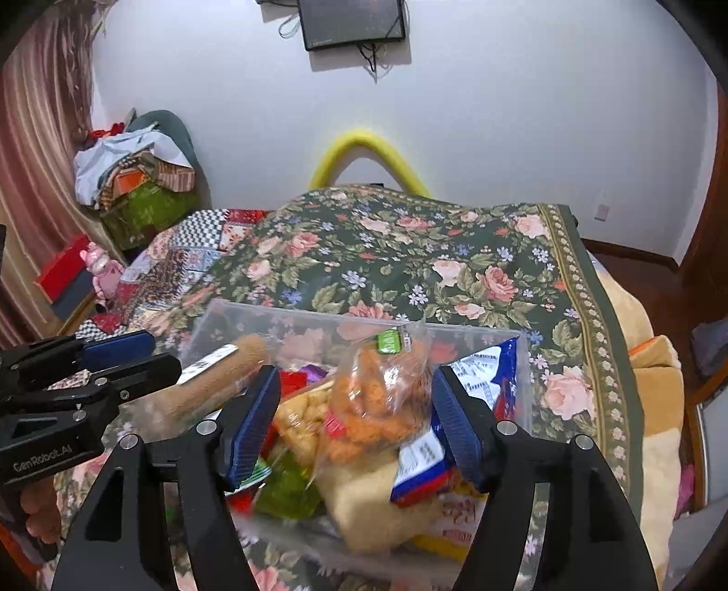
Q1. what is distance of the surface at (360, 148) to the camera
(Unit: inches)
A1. roughly 44.7in

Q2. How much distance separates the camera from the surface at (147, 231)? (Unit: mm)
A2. roughly 876mm

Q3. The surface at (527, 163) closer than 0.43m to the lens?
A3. no

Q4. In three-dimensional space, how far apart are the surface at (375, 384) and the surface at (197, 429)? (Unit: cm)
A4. roughly 8.7cm

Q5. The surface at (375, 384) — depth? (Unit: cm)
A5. roughly 13.4cm

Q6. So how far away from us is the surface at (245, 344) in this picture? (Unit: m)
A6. roughly 0.208m

